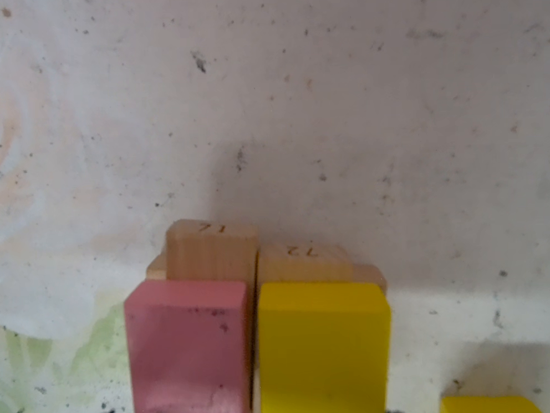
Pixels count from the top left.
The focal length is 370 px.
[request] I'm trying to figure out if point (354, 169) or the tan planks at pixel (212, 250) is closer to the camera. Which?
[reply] The tan planks at pixel (212, 250).
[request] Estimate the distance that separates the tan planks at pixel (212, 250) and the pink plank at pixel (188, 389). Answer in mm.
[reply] approx 33 millimetres
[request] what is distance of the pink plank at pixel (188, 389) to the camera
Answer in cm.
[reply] About 8.9 centimetres.
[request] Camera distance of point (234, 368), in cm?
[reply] Roughly 8.8 centimetres from the viewpoint.
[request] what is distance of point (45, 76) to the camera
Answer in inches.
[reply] Depth: 4.6 inches.
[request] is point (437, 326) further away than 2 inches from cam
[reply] Yes.
